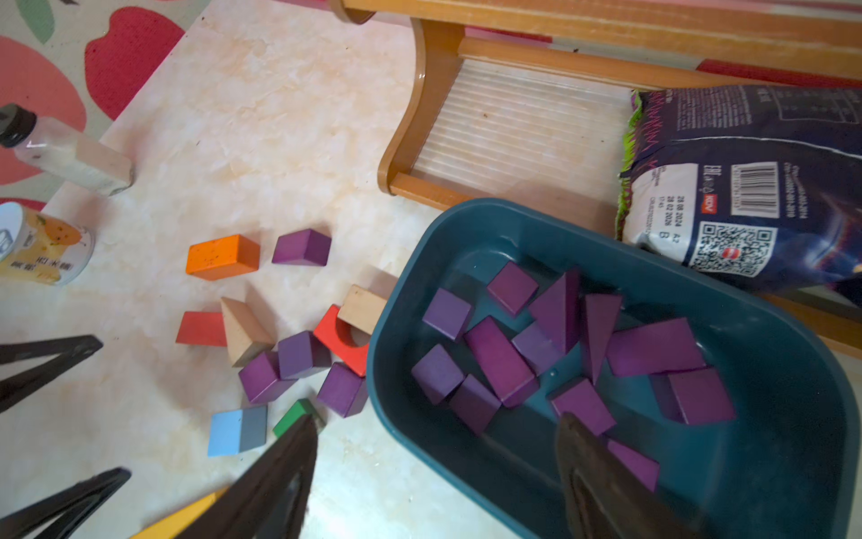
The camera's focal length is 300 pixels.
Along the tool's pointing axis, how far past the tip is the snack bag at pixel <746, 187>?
11.5 cm ahead.

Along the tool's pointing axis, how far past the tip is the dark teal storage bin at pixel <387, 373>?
9.6 cm ahead.

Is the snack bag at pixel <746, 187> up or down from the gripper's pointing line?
It's up.

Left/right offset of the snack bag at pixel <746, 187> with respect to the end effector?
From here, 18.2 cm right.

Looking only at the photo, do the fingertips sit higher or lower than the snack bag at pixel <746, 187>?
The fingertips are lower in the photo.

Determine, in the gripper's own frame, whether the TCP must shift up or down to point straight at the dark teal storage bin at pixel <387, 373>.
You'd move down.

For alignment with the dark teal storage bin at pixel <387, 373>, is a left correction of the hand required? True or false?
true

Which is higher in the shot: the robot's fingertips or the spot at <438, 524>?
In the shot, the robot's fingertips appear higher than the spot at <438, 524>.

